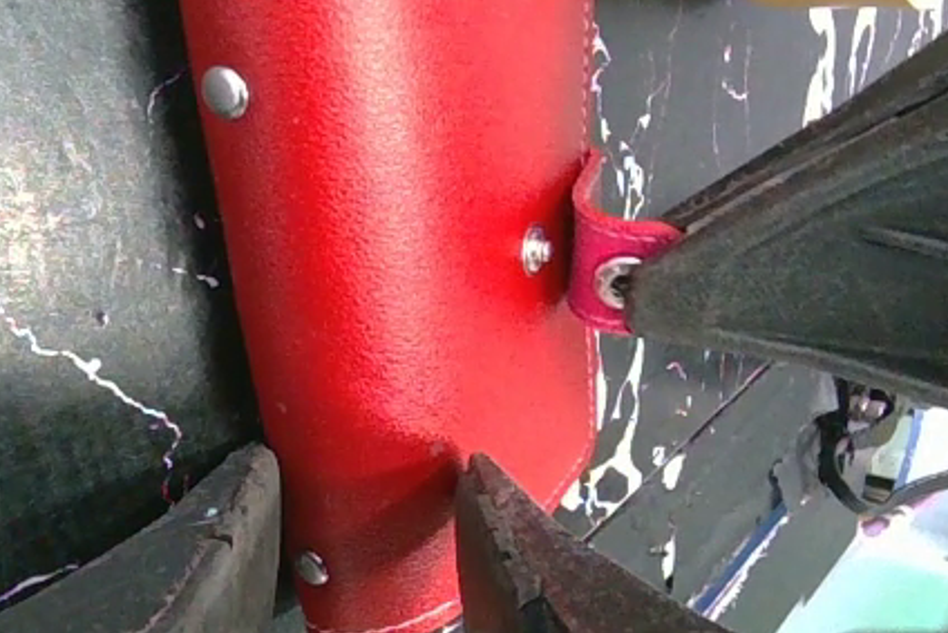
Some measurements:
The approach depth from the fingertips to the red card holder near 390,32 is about 2.2 centimetres.
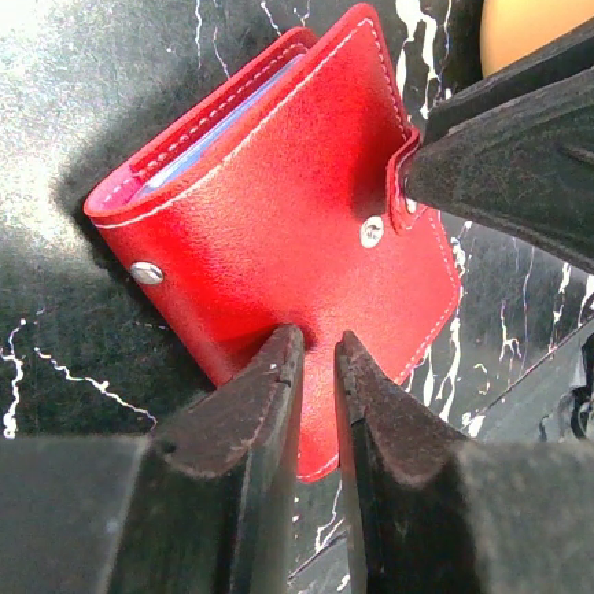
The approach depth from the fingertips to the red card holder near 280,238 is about 0.9 centimetres.
